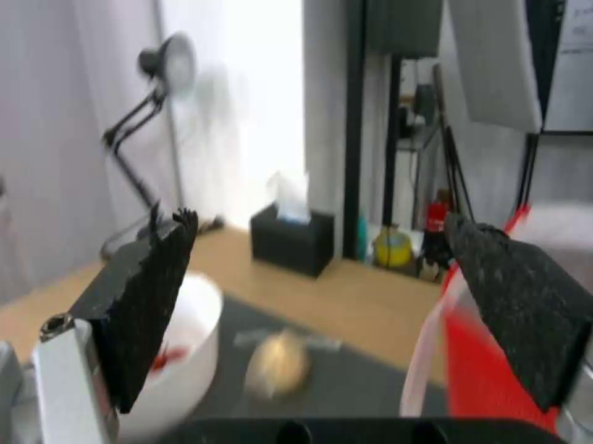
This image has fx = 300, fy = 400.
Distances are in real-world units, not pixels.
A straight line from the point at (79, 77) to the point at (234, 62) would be 0.67 meters long.
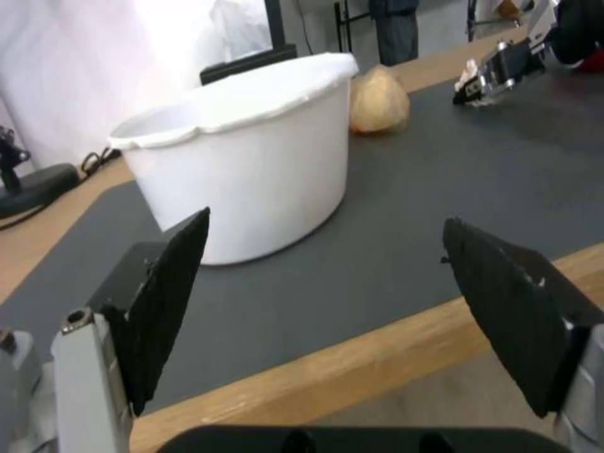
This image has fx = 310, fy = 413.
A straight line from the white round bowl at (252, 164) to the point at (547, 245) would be 0.19 meters long.
